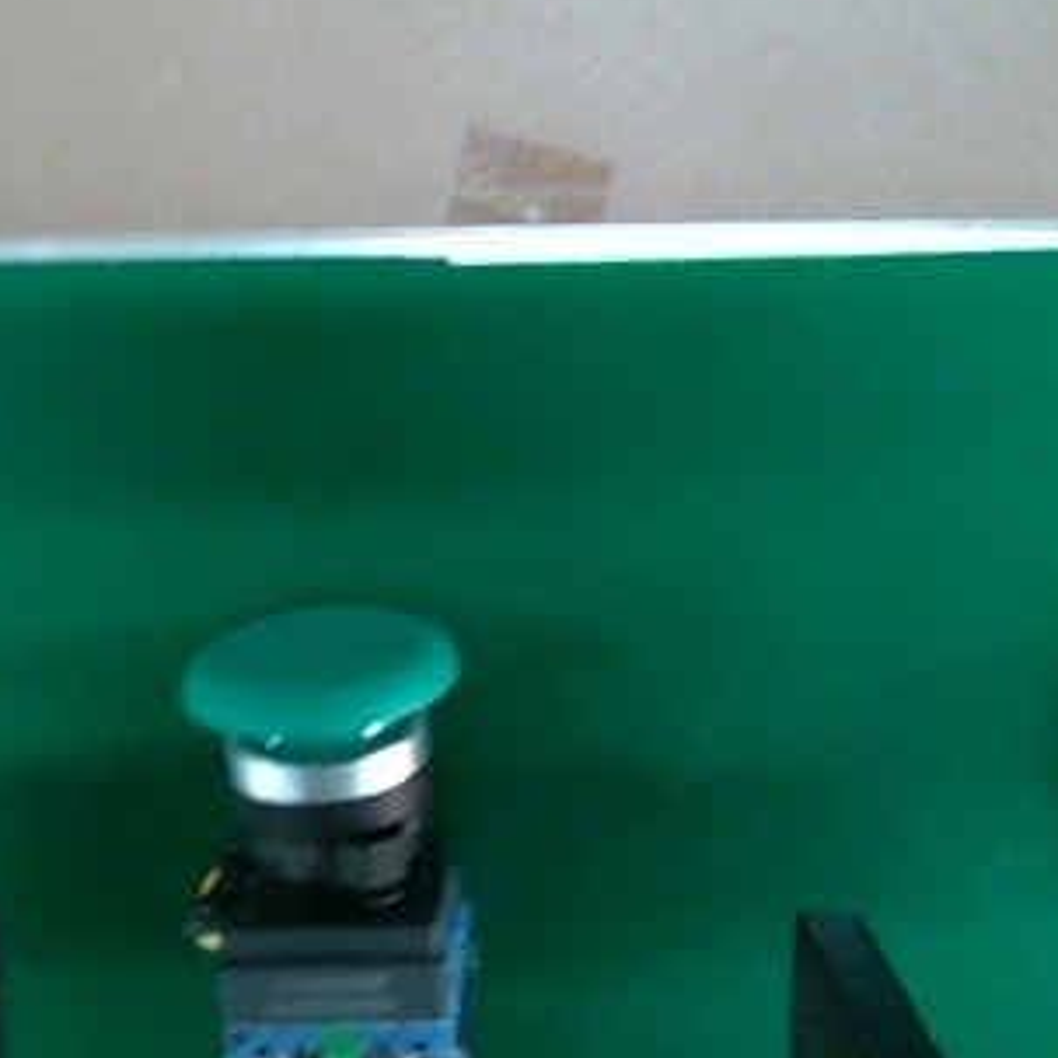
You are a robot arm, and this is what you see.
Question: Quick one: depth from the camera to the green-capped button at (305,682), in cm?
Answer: Somewhere near 19.1 cm.

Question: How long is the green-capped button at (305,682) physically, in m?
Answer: Around 0.039 m, longest side.

